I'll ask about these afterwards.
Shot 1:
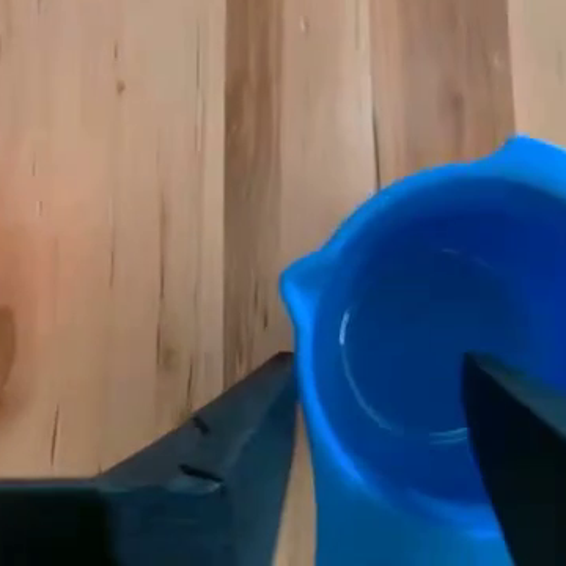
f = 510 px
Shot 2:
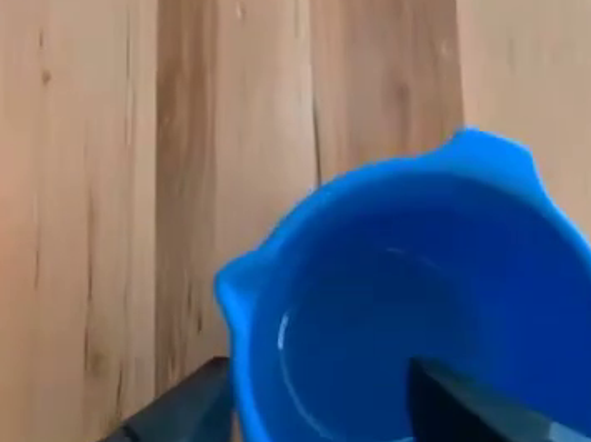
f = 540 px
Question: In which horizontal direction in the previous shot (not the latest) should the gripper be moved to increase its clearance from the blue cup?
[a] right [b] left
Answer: [b] left

